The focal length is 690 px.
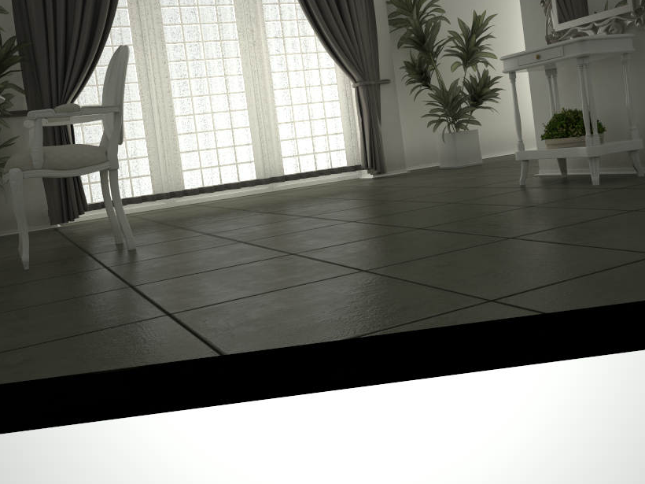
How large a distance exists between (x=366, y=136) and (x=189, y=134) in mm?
1666

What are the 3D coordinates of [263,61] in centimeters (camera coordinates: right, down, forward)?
(-55, -168, 638)

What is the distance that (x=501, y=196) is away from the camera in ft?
12.4

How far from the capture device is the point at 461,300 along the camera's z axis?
1674 mm

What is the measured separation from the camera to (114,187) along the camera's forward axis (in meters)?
3.51

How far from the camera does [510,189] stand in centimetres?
410

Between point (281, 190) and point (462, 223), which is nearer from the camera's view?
point (462, 223)

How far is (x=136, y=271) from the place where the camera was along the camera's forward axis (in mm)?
2792

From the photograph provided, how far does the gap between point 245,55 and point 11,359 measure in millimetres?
5030

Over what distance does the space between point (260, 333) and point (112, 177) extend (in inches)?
84.8

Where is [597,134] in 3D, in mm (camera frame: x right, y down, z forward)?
(1490, -580, 3692)

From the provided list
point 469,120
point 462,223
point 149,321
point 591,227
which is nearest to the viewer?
point 149,321

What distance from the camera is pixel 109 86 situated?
380 cm

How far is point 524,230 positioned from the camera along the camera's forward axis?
2544 mm

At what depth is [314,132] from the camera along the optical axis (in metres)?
6.56

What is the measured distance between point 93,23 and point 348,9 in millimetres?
2333

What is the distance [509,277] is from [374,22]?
17.4 ft

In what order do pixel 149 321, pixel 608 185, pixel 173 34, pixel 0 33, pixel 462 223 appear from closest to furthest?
pixel 149 321 < pixel 462 223 < pixel 608 185 < pixel 0 33 < pixel 173 34

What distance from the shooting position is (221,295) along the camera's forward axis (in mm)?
2108

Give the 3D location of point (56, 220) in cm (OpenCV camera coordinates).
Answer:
(-211, -17, 556)

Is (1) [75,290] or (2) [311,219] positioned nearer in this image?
(1) [75,290]

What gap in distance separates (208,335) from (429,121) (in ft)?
18.4

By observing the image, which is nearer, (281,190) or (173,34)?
(173,34)
